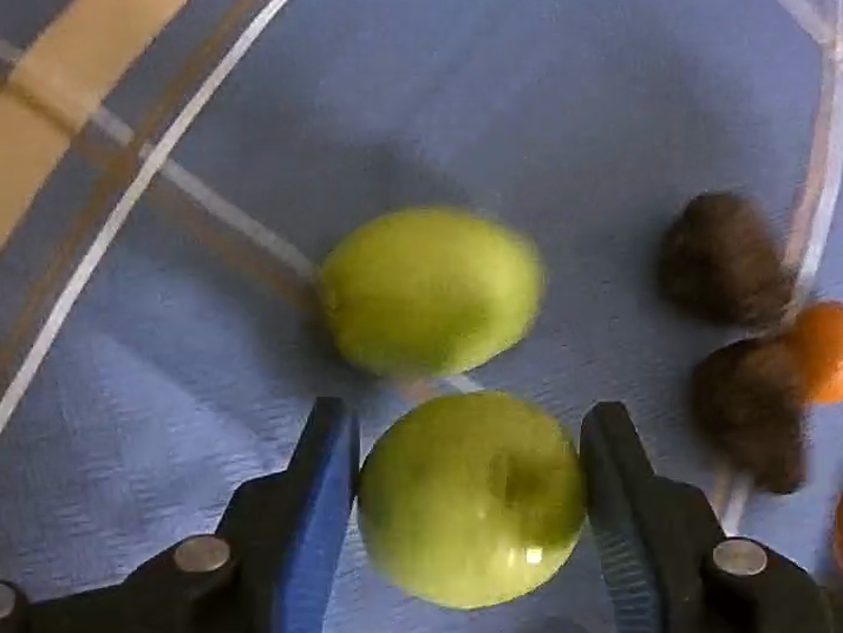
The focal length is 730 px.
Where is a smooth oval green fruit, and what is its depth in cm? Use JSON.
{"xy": [432, 288], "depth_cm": 15.0}
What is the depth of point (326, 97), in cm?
18.4
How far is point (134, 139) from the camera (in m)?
0.16
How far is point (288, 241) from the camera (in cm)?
17.1
